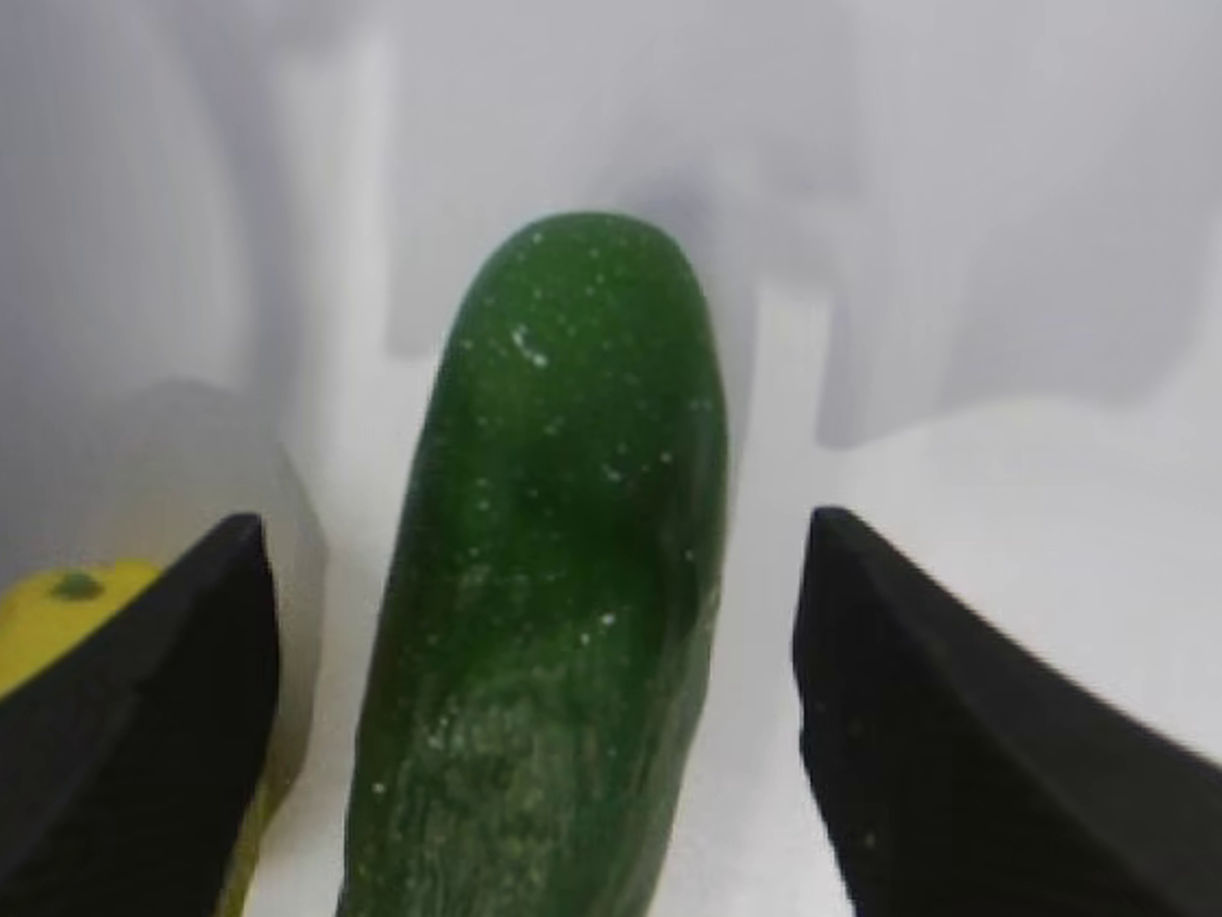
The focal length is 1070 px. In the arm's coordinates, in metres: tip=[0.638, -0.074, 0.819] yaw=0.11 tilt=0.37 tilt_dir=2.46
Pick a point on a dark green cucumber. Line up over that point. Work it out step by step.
Dark green cucumber: at (550, 602)
Spot straight below the gripper: (528, 585)
Gap right in the image ≈ 0.003 m
Gap up in the image ≈ -0.001 m
Image right, in the arm's axes = (cos(yaw), sin(yaw)) = (cos(0.11), sin(0.11)) = (0.994, 0.110)
Image up, in the arm's axes = (-sin(yaw), cos(yaw)) = (-0.110, 0.994)
Move = gap right × image right + gap up × image up = 0.003 × (0.994, 0.110) + (-0.001) × (-0.110, 0.994) = (0.003, -0.001) m
Goal = tip + move = (0.638, -0.074) + (0.003, -0.001) = (0.641, -0.075) m
Distance to move = √(0.003² + (-0.001)²) = 0.003 m
Lined up to begin with (within 0.02 m)? 0.003 < 0.02, so yes
